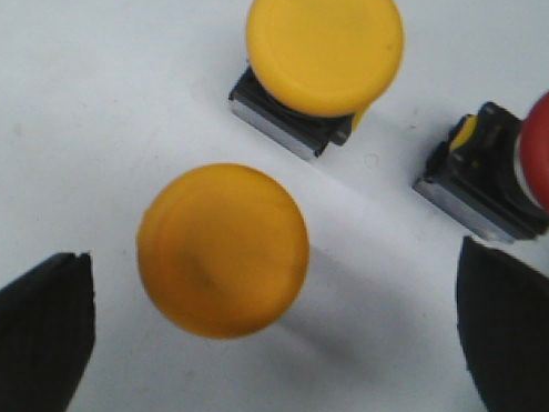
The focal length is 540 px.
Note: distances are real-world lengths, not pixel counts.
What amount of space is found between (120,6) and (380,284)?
0.463ft

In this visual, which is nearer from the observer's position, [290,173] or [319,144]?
[319,144]

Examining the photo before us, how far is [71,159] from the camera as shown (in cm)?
19.4

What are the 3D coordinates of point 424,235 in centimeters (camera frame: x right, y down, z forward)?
(5.6, 1.1, 20.4)

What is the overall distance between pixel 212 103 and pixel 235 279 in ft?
0.315

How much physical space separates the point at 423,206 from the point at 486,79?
5.6cm

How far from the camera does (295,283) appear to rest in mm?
124

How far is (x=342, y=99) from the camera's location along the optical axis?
12.7 cm

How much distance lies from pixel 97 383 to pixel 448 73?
17.0 centimetres

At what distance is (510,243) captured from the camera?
0.190 m

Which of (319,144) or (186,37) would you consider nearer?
(319,144)

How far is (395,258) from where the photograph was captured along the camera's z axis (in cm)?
20.2

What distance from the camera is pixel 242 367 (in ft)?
0.638

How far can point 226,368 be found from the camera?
19.4cm

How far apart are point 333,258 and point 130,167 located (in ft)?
0.264

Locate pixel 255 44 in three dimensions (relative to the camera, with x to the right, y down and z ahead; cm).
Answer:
(-0.4, -3.8, 12.6)

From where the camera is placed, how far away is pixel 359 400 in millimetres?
197

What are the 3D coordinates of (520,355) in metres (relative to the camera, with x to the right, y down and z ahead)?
(0.043, 0.026, 0.097)

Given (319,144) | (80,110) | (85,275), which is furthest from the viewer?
(80,110)

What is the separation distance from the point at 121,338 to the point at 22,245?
0.046m

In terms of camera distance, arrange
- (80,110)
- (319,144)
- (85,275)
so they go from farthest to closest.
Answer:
(80,110) → (319,144) → (85,275)

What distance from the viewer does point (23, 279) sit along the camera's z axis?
0.097 metres

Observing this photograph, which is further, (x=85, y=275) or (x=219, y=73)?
(x=219, y=73)
